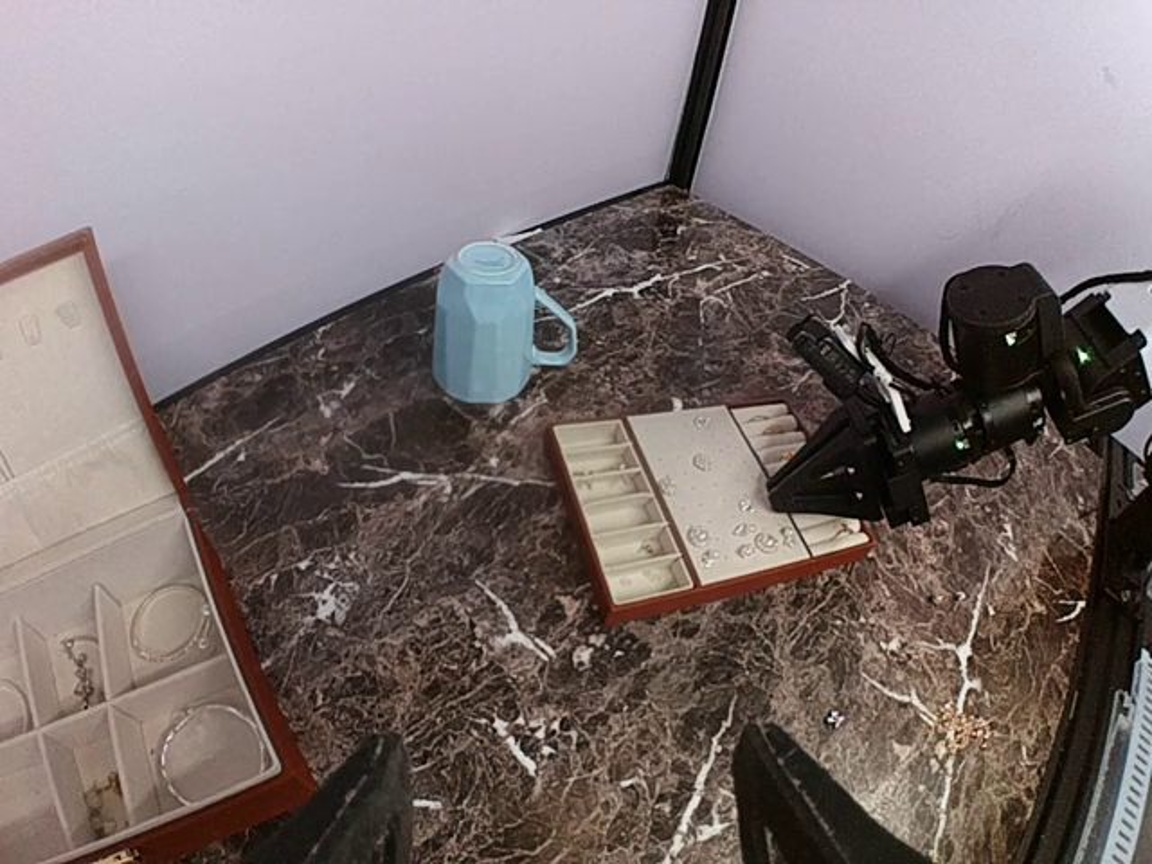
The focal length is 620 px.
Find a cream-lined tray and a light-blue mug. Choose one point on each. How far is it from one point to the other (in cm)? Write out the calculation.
Cream-lined tray: at (681, 530), depth ≈ 40.2 cm
Light-blue mug: at (486, 351), depth ≈ 45.5 cm
Difference in the image plane ≈ 18.4 cm
Depth difference = 45.5 − 40.2 = 5.3 cm
Total distance = √(difference in the image plane² + depth difference²) = √(18.4² + 5.3²) = 19.1 cm
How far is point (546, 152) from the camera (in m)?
0.663
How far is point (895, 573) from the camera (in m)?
0.421
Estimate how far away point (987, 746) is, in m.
0.324
